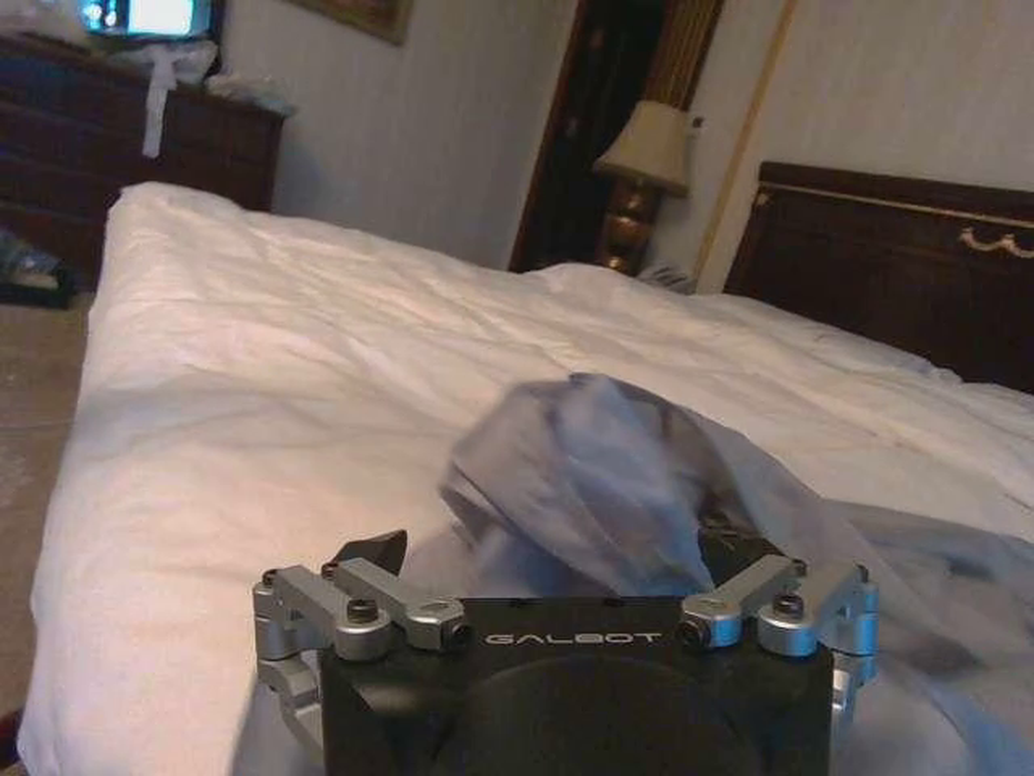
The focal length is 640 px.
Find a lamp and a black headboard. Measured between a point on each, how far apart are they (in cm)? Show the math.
Lamp: pixel (643, 157), depth ≈ 264.6 cm
Black headboard: pixel (907, 262), depth ≈ 201.8 cm
Gap in the image plane ≈ 91.7 cm
Depth gap = 264.6 - 201.8 = 62.8 cm
Distance = √(gap in the image plane² + depth gap²) = √(91.7² + 62.8²) = 111.1 cm
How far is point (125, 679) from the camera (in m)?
0.248
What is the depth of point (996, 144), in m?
1.880
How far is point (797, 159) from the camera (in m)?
2.420
